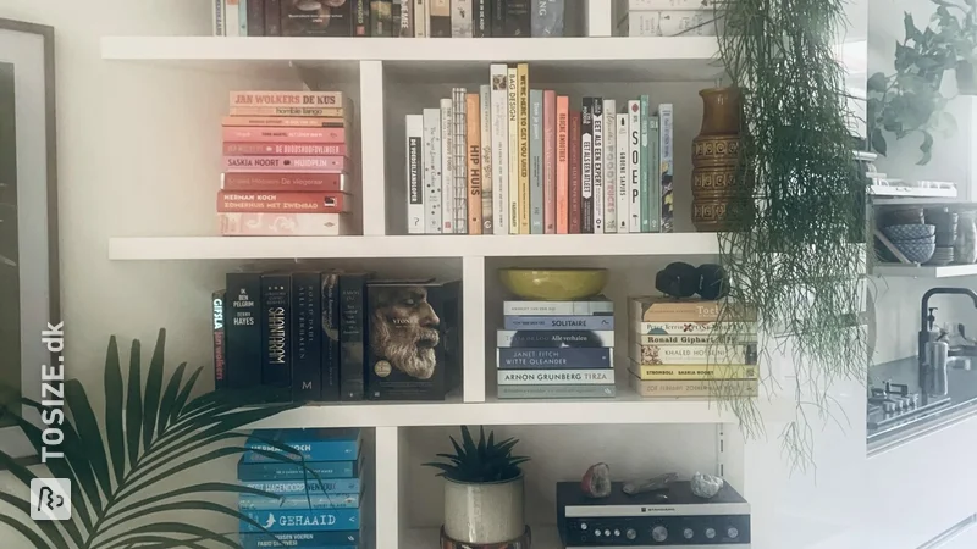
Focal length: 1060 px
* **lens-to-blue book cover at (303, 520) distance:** 1.86 metres
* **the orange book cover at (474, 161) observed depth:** 1.84 metres
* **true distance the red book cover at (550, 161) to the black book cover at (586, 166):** 0.06 metres
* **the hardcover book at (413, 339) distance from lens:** 1.86 metres
